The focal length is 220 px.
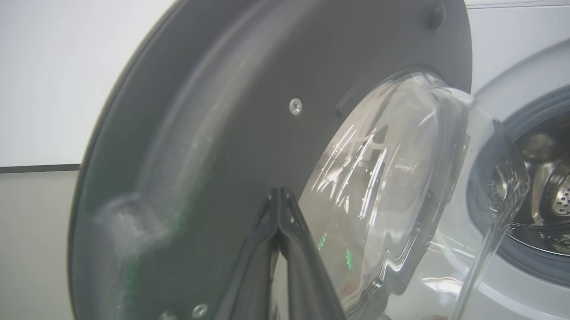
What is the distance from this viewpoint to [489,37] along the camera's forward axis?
288 millimetres

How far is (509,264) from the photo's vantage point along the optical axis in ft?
1.236

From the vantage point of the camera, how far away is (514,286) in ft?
1.228

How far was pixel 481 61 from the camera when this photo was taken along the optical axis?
0.986 feet

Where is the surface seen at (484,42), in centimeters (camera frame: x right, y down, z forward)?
(28.1, -16.0, 29.2)

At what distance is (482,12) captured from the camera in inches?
11.15

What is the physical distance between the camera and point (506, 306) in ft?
1.246

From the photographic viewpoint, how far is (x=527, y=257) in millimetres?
360

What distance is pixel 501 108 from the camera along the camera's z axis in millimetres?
310

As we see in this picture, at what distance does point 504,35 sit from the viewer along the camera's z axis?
278 mm
